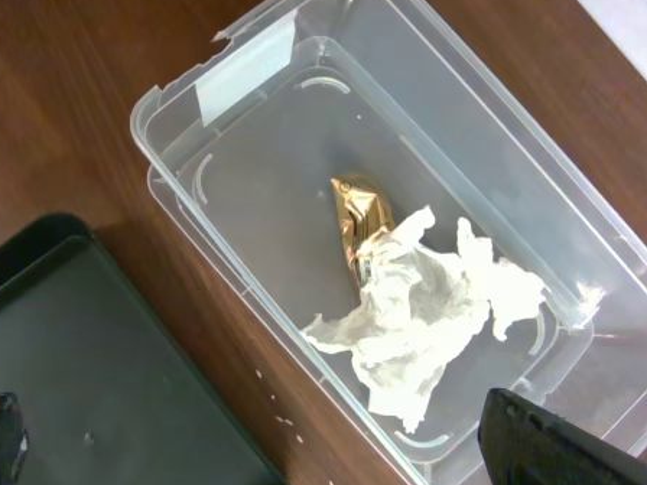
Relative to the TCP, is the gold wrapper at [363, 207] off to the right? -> yes
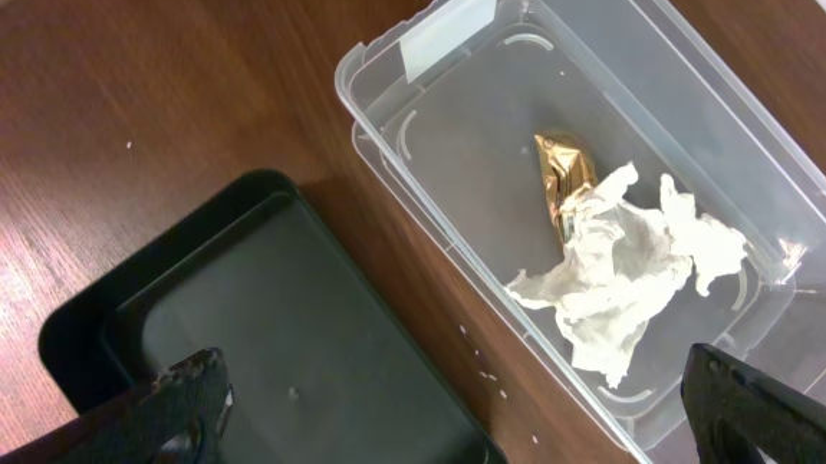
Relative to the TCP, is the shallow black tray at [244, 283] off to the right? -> no
